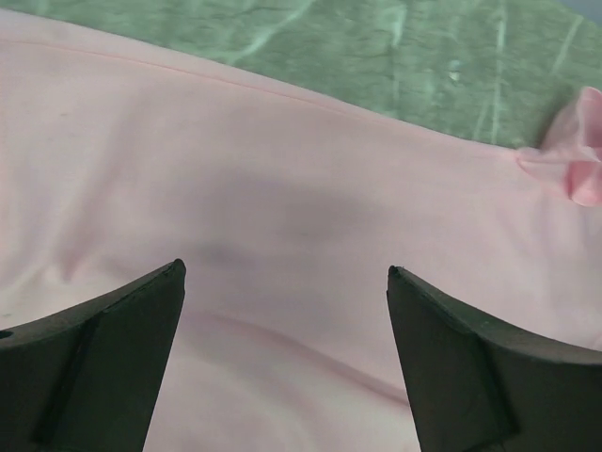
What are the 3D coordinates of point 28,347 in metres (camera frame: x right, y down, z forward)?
(-0.048, 0.021, 0.065)

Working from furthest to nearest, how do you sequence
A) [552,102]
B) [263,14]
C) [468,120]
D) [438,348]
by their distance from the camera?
[552,102]
[468,120]
[263,14]
[438,348]

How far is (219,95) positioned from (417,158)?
0.15 m

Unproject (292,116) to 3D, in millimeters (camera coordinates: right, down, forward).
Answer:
(-5, -75, 246)

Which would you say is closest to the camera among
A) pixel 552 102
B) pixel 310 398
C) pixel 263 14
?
pixel 263 14

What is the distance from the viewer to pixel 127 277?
0.22 meters

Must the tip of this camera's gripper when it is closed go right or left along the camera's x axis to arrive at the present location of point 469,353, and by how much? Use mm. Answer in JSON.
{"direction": "right", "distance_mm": 42}

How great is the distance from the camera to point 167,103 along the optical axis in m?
0.22

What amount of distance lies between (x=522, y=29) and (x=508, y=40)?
0.02m

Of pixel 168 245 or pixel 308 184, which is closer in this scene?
pixel 168 245

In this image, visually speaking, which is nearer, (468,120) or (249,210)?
(249,210)

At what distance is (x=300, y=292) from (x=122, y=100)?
0.539 ft

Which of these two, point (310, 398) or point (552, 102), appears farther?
point (552, 102)

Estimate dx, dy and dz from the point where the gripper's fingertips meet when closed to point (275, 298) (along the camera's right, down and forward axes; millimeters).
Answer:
(-11, 30, 104)

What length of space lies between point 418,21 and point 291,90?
0.383ft

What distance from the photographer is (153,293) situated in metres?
0.12

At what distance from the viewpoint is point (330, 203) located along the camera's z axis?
0.856ft

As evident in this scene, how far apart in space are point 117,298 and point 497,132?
0.32m

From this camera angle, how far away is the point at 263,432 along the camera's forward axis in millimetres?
260

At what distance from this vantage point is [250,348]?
0.25 metres

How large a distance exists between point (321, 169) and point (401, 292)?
0.14m

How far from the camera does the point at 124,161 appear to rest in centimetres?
21.4

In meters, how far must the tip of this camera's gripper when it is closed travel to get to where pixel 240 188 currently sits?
0.10

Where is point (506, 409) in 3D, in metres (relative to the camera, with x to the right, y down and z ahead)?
(0.036, 0.032, 0.064)

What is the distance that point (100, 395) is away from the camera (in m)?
0.09

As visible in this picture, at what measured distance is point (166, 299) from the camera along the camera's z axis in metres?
0.13

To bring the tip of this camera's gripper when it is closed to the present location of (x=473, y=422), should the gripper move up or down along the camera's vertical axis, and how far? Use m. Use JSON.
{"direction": "down", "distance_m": 0.022}
